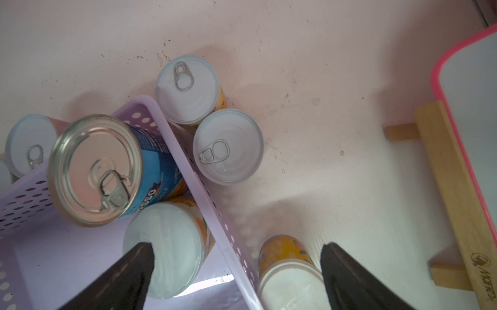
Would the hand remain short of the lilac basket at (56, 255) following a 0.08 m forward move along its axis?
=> yes
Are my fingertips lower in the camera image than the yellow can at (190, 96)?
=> Yes.
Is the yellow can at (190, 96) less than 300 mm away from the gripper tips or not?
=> yes
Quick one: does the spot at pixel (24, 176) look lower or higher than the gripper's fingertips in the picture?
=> Higher.
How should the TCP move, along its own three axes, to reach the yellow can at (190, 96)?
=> 5.8 cm left / 5.5 cm up / 13.9 cm forward.
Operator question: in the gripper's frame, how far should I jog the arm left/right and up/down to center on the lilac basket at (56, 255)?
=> 27.8 cm left / 15.6 cm down.
